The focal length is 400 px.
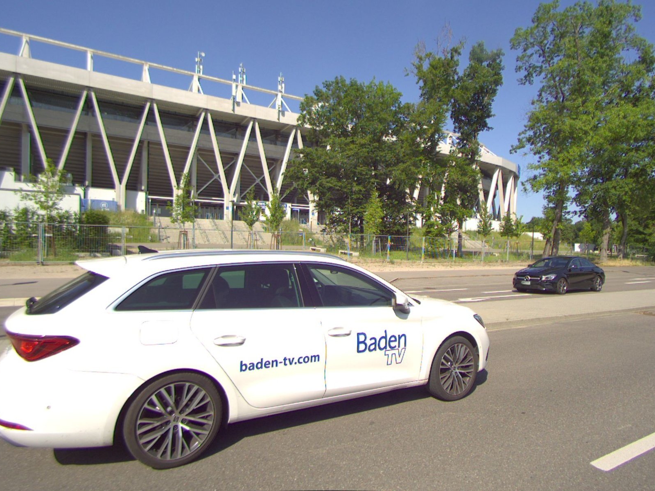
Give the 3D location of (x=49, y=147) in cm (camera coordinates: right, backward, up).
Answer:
(-4466, -6535, 1509)

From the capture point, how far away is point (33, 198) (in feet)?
83.2

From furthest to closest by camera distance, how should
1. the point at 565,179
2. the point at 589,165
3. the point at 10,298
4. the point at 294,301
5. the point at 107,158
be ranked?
the point at 107,158, the point at 589,165, the point at 565,179, the point at 294,301, the point at 10,298

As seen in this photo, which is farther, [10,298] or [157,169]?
[157,169]

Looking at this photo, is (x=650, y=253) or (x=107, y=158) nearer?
(x=650, y=253)

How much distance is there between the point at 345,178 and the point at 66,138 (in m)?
40.7

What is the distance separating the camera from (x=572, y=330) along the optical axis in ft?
24.0

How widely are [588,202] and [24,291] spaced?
50207 millimetres

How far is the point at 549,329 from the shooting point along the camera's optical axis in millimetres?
7395

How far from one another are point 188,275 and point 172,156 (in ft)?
255

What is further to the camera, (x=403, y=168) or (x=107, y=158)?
(x=107, y=158)

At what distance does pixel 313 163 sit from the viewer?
4251 centimetres

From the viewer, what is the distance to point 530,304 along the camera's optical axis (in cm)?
982

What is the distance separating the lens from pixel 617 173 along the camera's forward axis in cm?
4214

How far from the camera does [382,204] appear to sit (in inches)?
1774

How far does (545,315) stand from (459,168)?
32336 millimetres

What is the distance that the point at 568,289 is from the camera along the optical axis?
13.9m

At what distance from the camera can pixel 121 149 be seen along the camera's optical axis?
69.1m

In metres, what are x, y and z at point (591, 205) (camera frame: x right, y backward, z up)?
(27.81, -42.27, 4.05)

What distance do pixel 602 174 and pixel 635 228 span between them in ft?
147

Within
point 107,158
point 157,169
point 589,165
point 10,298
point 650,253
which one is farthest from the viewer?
point 157,169

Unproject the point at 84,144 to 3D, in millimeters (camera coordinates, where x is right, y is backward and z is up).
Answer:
(-37781, -63247, 15079)

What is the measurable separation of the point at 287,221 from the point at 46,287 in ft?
208
